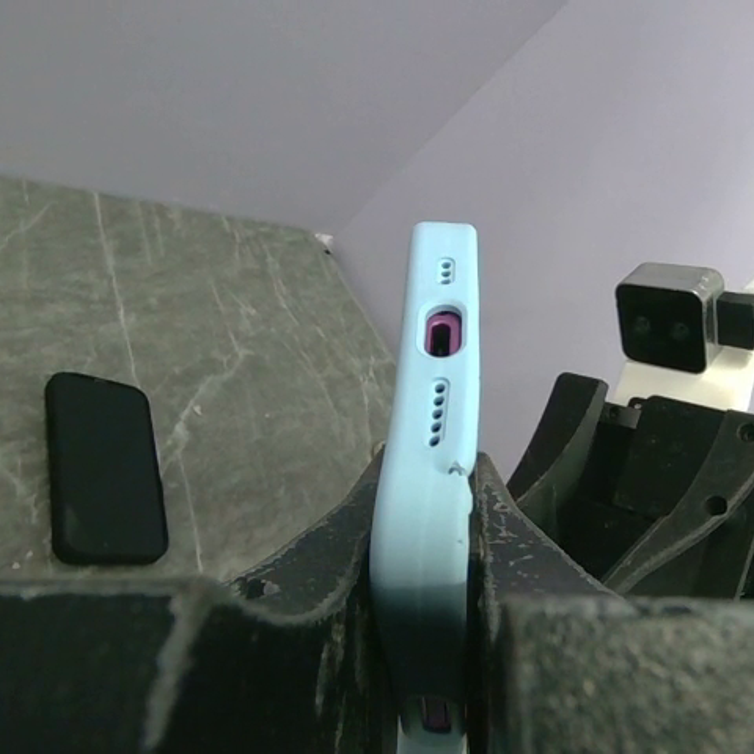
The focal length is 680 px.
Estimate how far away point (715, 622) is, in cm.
3.4
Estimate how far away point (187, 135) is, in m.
0.676
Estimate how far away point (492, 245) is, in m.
0.894
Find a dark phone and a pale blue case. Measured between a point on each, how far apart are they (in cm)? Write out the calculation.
Dark phone: pixel (107, 501), depth ≈ 47.0 cm
Pale blue case: pixel (423, 506), depth ≈ 8.5 cm
Offset across the image ≈ 25.6 cm
Depth offset = 47.0 - 8.5 = 38.5 cm
Distance = sqrt(offset across the image^2 + depth offset^2) = sqrt(25.6^2 + 38.5^2) = 46.2 cm
